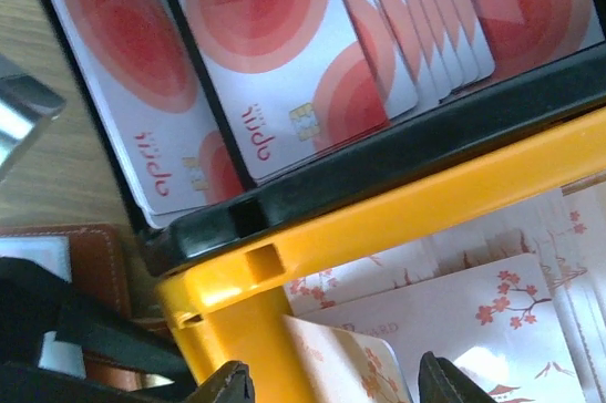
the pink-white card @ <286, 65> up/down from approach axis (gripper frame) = up by 5.8cm
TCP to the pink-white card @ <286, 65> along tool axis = 8.6cm
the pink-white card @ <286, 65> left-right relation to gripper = left
